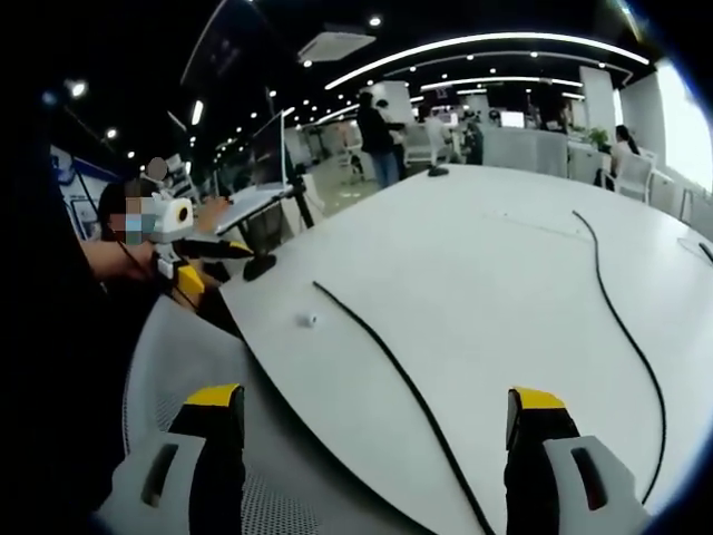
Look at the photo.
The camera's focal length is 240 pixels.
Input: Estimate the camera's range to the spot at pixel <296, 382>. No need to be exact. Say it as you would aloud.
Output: Two hundred seventy-six millimetres.
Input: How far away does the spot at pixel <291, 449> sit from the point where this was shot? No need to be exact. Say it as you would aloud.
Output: Two hundred millimetres.
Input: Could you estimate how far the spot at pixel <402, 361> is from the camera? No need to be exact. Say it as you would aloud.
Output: Two hundred seventy millimetres.
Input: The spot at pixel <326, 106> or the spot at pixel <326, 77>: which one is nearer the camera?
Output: The spot at pixel <326, 77>.
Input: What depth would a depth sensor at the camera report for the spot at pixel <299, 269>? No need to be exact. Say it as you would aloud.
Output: Five hundred twenty-four millimetres.
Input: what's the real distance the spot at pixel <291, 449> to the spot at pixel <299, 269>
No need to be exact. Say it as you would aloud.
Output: Three hundred ninety-two millimetres.
